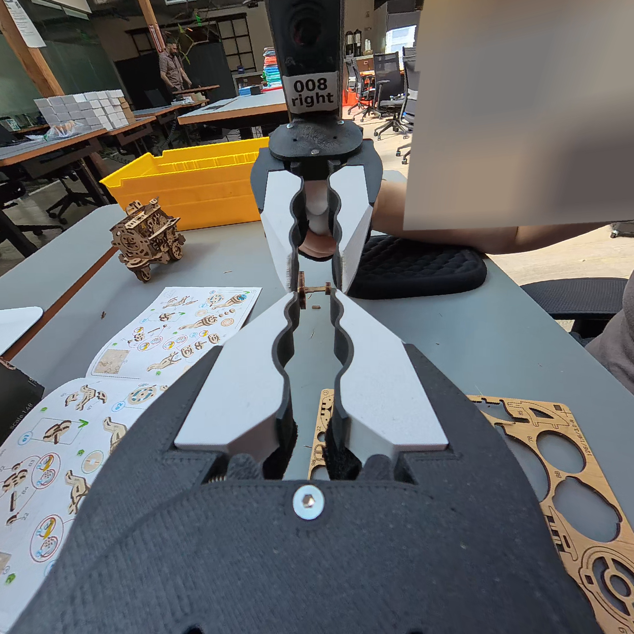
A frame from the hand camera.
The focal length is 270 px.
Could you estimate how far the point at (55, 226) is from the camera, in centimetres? 256 cm
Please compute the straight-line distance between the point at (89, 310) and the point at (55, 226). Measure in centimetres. 325 cm
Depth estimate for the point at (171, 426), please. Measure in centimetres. 7 cm
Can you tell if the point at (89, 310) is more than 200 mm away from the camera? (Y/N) Y
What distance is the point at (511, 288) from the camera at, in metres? 0.30 m
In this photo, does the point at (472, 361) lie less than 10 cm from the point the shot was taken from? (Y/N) N
